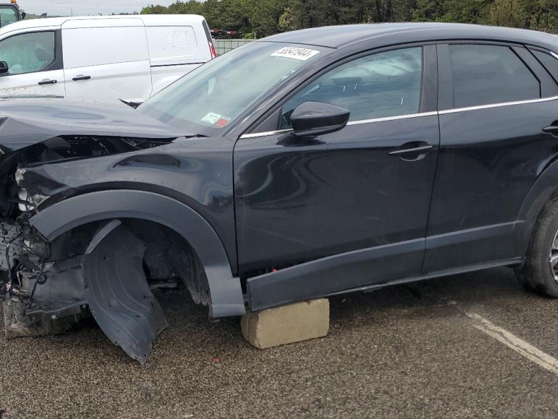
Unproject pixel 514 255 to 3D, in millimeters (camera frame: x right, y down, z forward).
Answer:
(1535, 302, 4201)

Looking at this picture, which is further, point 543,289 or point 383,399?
point 543,289

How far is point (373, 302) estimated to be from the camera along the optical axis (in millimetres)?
4379

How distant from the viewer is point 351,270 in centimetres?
362

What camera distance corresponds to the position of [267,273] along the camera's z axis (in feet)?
11.2

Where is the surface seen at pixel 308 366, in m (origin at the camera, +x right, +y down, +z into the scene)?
(0.16, 0.87, 3.49)

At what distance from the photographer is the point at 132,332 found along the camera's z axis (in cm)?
341

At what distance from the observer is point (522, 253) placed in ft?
13.9

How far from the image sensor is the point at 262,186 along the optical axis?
11.0 ft

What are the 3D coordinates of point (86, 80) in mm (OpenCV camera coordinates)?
(-2836, -1888, 9237)

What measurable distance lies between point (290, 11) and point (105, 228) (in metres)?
69.5

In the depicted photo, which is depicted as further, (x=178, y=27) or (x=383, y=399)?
(x=178, y=27)

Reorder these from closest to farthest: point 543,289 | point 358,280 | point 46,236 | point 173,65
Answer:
point 46,236 → point 358,280 → point 543,289 → point 173,65

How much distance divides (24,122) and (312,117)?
1.44 m

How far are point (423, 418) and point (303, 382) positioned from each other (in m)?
0.63

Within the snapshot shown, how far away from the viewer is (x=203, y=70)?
4.48 meters

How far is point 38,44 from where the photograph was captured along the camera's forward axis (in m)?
9.19

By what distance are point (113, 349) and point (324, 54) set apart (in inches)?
81.3

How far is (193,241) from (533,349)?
2.10m

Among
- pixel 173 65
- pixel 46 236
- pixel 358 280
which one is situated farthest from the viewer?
pixel 173 65

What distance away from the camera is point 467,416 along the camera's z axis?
10.1ft

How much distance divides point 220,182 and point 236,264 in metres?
0.45
